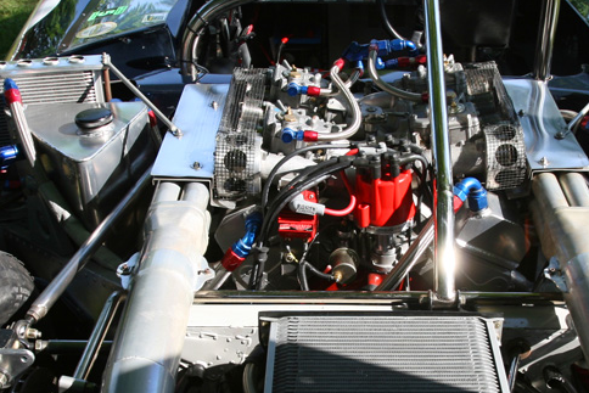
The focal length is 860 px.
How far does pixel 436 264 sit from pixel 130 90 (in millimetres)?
1378

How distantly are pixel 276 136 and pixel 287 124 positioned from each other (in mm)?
67

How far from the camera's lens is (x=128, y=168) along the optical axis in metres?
2.64

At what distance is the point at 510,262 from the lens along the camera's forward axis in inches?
95.7

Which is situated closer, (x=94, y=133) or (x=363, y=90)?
(x=94, y=133)

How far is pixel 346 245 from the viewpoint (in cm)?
245

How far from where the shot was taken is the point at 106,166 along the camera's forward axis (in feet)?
8.36

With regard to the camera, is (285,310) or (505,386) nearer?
(505,386)

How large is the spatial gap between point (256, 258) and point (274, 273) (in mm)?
129

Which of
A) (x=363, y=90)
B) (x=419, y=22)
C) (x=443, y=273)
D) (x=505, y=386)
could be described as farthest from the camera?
(x=419, y=22)

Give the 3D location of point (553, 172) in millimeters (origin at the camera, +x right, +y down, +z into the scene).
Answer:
(728, -69, 2399)

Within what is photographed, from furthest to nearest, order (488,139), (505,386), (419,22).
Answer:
(419,22)
(488,139)
(505,386)

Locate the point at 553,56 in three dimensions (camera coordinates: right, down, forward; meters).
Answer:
(1.08, -0.58, 3.62)

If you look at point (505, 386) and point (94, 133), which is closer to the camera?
point (505, 386)

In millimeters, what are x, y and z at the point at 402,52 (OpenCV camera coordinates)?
(391, -513, 3152)

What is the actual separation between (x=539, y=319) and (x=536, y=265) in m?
0.60

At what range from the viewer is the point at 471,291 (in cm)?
220

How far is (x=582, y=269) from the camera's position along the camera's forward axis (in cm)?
195

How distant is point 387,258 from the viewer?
2.37 m

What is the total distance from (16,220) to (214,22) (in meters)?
1.24

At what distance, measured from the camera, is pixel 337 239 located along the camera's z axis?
2457mm

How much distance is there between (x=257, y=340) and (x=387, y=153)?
63 cm

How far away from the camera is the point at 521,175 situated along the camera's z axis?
2.42m
